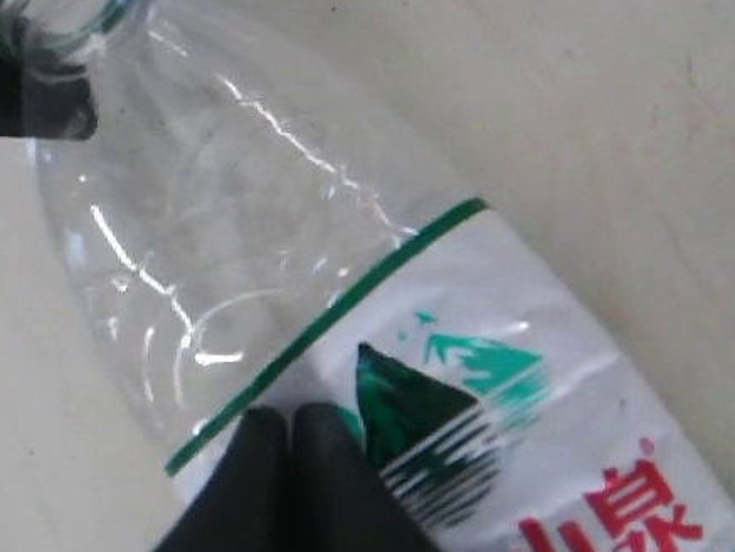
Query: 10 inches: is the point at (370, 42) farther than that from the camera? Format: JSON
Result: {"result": false}
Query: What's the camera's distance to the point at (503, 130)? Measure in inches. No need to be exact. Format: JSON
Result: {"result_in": 5}
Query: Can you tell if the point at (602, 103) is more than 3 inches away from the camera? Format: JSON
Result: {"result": true}
